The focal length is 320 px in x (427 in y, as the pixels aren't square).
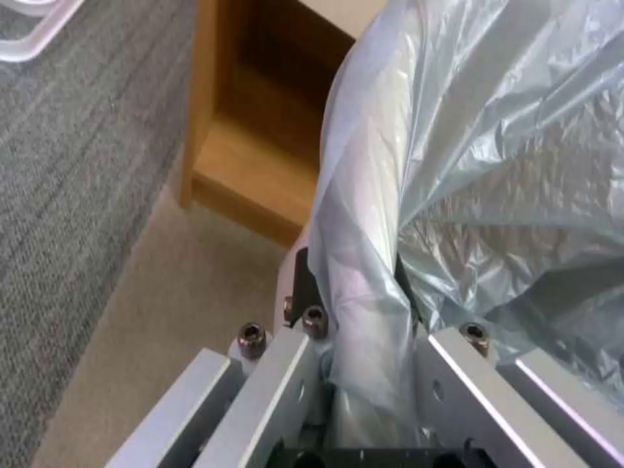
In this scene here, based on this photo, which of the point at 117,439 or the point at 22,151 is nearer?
the point at 117,439

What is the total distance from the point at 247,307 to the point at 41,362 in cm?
22.0

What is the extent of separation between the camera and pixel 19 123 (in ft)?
1.31

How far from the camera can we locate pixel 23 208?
0.37 m

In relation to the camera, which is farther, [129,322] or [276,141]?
[276,141]

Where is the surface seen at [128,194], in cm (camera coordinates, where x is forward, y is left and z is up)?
(42.2, 24.6, 3.9)

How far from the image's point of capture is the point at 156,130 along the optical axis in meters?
0.48

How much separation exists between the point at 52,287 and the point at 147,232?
10.7cm

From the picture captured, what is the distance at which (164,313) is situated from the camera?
15.11 inches

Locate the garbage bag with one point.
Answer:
(487, 162)

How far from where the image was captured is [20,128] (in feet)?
1.30

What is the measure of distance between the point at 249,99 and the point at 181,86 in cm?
13.4

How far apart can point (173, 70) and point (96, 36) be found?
0.12 metres

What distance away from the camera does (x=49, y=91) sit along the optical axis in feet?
1.42

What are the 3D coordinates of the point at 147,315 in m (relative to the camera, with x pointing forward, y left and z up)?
(0.376, 0.196, -0.073)

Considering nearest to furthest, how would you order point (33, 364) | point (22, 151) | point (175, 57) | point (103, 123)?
point (33, 364) → point (22, 151) → point (103, 123) → point (175, 57)

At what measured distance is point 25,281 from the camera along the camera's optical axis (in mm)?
341

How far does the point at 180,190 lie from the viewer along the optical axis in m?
0.45
